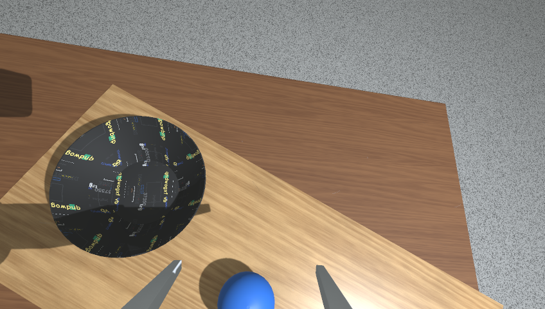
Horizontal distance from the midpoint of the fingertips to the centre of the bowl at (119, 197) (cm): 13.2
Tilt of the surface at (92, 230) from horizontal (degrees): 55
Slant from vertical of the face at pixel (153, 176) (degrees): 90
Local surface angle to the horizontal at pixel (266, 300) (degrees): 40
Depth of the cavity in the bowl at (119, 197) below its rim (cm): 4.6
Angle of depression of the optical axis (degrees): 68
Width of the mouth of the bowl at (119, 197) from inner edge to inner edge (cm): 13.7
